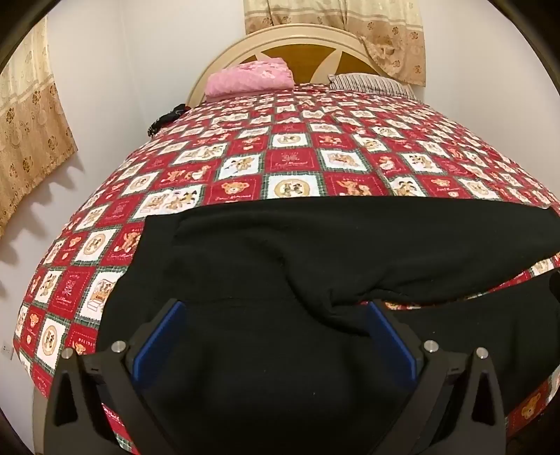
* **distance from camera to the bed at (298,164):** 0.352 metres
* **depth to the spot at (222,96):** 1.107 metres
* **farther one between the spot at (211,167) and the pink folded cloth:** the pink folded cloth
